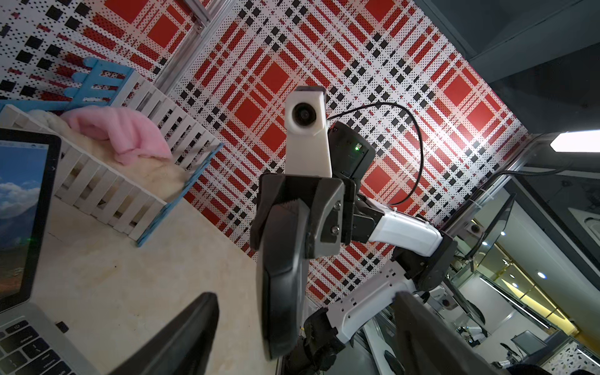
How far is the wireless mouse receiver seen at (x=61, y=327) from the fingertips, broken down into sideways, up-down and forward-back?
Left by 30.9 centimeters, down by 18.5 centimeters, forward by 10.2 centimeters.
